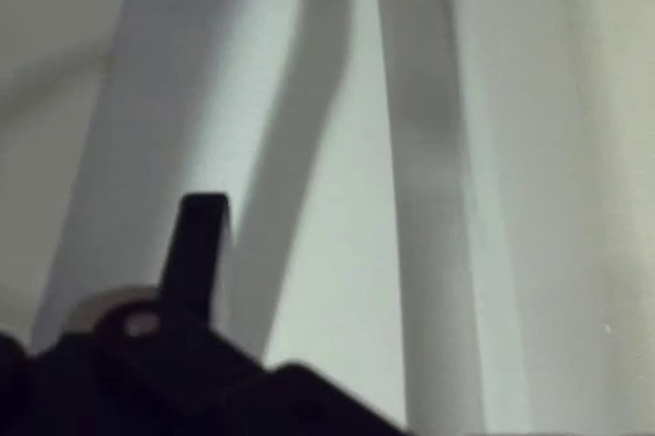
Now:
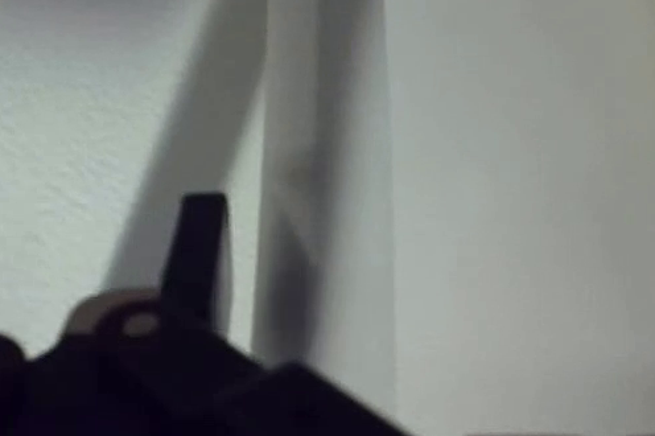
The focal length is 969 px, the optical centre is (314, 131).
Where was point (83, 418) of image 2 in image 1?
on the gripper
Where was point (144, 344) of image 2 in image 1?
on the gripper
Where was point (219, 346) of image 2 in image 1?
on the gripper
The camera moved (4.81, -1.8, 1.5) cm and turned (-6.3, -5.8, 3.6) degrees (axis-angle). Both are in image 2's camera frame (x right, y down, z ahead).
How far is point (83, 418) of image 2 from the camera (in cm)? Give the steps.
Same point in image 1: it moves with the camera, so can't triangulate
Depth by eye ~ 11.3 cm
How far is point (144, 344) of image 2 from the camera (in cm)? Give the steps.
Same point in image 1: it moves with the camera, so can't triangulate
Depth by eye ~ 11.2 cm
